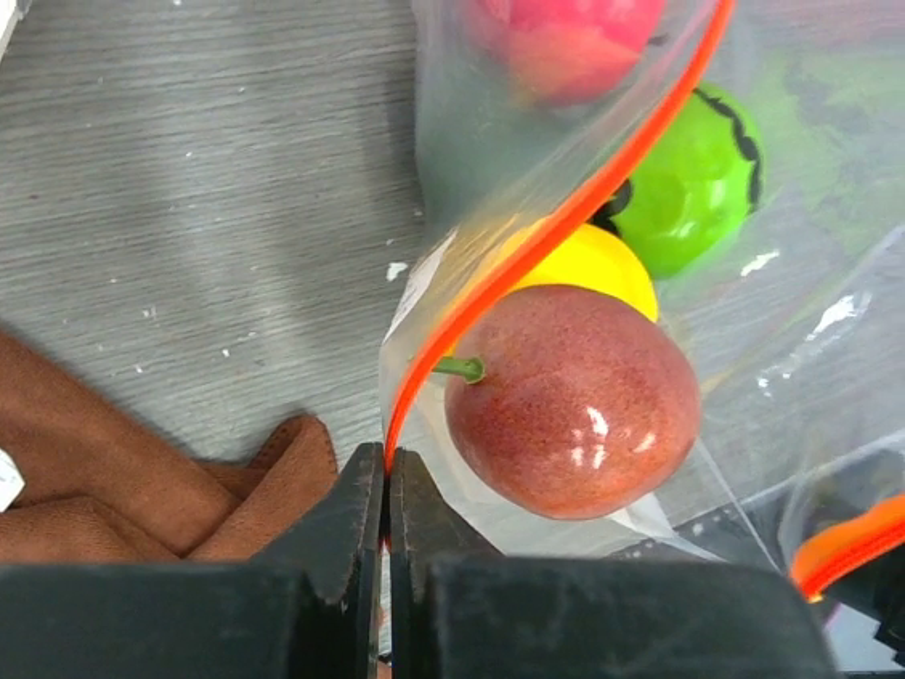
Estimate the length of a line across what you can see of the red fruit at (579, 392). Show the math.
True span ≈ 5.3 cm
Endpoints: (487, 484), (651, 321)
Span in pixels = √((651 - 487)² + (484 - 321)²) = 231 px
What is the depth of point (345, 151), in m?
0.26
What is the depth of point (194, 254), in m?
0.25
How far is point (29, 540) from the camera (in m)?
0.22
